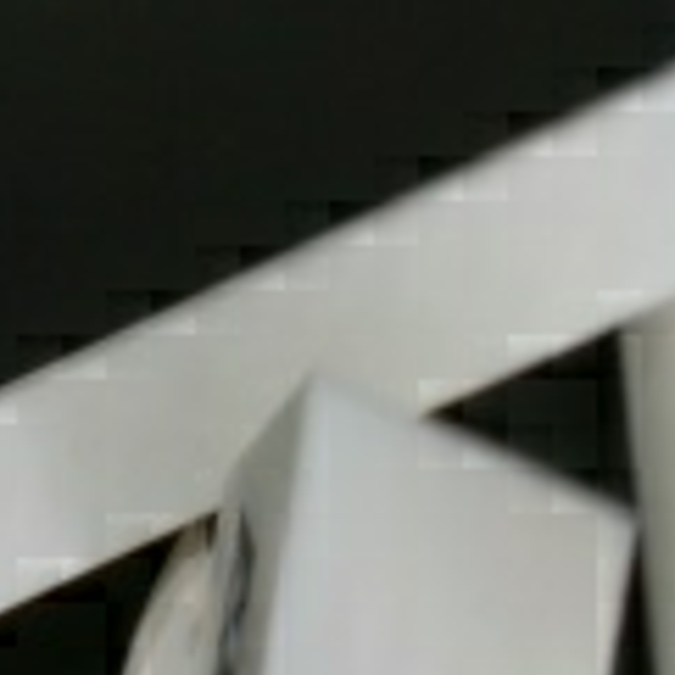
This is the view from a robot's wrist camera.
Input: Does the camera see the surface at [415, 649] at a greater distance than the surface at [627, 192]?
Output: No.
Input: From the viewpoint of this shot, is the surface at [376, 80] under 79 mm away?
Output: No.
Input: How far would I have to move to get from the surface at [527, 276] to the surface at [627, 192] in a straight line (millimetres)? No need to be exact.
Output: ~19 mm.
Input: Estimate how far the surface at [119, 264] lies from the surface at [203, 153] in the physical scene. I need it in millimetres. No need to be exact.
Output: ~21 mm.
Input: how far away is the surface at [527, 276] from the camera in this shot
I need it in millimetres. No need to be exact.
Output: ~157 mm.
